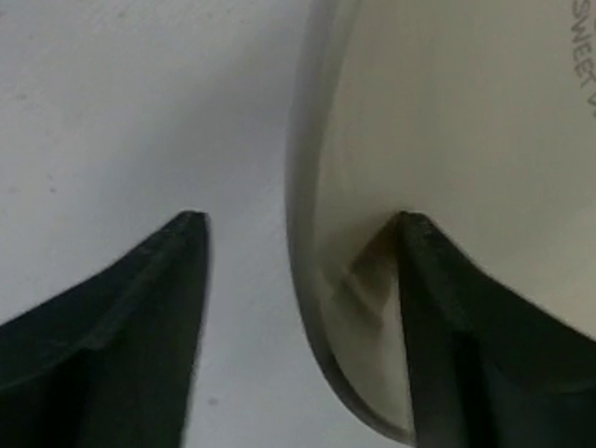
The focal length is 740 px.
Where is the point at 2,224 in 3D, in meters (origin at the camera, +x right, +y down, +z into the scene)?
(-0.147, 0.000, 0.378)

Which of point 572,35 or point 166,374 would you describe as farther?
point 572,35

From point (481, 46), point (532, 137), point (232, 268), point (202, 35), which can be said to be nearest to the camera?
point (481, 46)

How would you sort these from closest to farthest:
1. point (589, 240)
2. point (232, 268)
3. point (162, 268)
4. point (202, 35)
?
point (162, 268) → point (589, 240) → point (202, 35) → point (232, 268)

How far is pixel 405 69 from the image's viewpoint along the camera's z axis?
0.427ft

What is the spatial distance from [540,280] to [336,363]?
0.230 feet

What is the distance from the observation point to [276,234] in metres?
0.405

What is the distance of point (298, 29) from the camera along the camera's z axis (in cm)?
38.2

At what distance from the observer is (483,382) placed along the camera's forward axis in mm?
72

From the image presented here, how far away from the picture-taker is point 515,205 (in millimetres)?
173

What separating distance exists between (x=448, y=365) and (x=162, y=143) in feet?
1.032

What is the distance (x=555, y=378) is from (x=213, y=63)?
1.089 feet

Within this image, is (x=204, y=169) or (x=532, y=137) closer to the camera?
(x=532, y=137)

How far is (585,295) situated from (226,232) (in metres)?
0.231

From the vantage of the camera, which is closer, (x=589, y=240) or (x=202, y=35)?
(x=589, y=240)

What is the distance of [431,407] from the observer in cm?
10.0

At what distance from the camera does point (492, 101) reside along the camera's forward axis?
150 millimetres

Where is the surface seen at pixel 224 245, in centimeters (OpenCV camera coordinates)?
(-3.9, 1.1, 40.1)

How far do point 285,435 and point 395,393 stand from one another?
0.279m

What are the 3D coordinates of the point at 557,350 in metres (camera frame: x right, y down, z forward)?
(0.027, 0.013, 0.079)

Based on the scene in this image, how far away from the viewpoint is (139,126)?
0.379 metres

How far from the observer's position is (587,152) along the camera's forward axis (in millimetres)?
177

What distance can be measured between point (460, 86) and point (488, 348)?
7.5 cm
